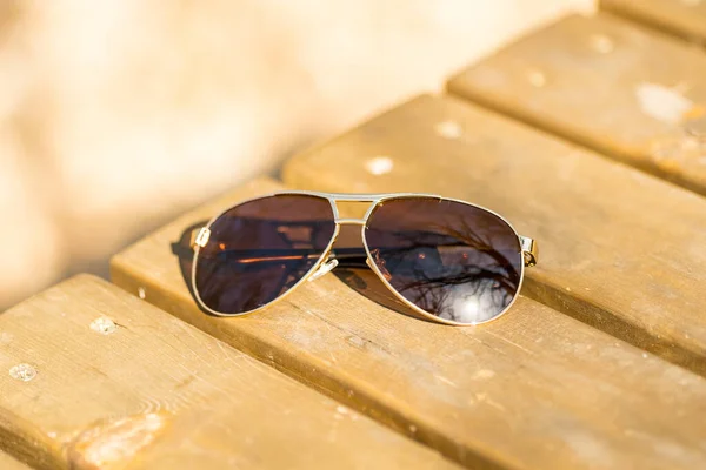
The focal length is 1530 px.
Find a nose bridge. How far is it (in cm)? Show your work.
Pixel: (352, 210)
Edges: (335, 215), (375, 201)
Size in the image = sqrt((375 - 335)^2 + (215 - 201)^2) = 42 px
True size ≈ 1.8 cm
Depth = focal length * true size / size in the image = 1530 * 1.8 / 42 = 65.6 cm
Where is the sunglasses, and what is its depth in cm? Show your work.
Pixel: (394, 248)
Edges: (194, 248), (535, 257)
Size in the image = sqrt((535 - 194)^2 + (257 - 248)^2) = 341 px
True size ≈ 13.8 cm
Depth = focal length * true size / size in the image = 1530 * 13.8 / 341 = 61.9 cm
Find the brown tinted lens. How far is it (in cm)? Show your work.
Pixel: (446, 256)
Edges: (368, 220), (517, 289)
Size in the image = sqrt((517 - 368)^2 + (289 - 220)^2) = 164 px
True size ≈ 6.6 cm
Depth = focal length * true size / size in the image = 1530 * 6.6 / 164 = 61.6 cm
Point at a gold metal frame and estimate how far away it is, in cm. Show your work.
Pixel: (330, 263)
Edges: (191, 242), (537, 249)
Size in the image = sqrt((537 - 191)^2 + (249 - 242)^2) = 346 px
True size ≈ 14.0 cm
Depth = focal length * true size / size in the image = 1530 * 14.0 / 346 = 61.9 cm
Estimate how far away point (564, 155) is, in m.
0.70
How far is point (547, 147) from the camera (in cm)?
70.7
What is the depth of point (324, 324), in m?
0.60
